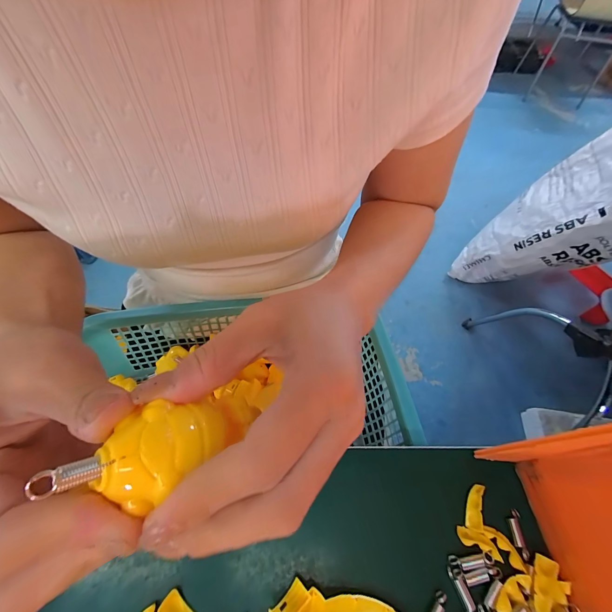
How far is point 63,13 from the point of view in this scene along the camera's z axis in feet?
0.325

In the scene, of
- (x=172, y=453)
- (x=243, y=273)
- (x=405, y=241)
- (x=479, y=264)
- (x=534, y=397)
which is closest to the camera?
(x=172, y=453)

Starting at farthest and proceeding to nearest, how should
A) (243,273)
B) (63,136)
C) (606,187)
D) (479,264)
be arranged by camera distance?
1. (479,264)
2. (606,187)
3. (243,273)
4. (63,136)

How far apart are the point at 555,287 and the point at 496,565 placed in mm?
1419

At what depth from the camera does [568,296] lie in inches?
46.55

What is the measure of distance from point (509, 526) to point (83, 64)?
0.349 metres

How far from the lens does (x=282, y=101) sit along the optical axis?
5.30 inches

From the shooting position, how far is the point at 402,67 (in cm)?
13.6

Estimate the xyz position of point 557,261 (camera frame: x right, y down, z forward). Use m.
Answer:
(0.827, -0.146, 0.950)

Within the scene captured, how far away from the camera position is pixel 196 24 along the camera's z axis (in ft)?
0.357

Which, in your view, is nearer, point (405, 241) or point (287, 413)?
point (287, 413)

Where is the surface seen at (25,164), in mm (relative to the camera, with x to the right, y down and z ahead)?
(-133, -67, 137)

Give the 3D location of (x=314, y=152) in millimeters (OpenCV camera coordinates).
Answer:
(5, -82, 154)

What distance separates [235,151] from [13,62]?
0.277ft

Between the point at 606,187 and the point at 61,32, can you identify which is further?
the point at 606,187

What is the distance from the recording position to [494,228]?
108.8 cm

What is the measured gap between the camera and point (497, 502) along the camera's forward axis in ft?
0.694

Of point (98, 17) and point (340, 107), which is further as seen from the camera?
point (340, 107)

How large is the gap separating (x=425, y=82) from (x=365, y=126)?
0.105 ft

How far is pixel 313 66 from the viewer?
0.130 metres

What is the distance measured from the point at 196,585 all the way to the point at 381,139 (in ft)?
0.947

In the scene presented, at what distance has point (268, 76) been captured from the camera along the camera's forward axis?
0.415ft

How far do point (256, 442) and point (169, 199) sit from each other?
0.136m
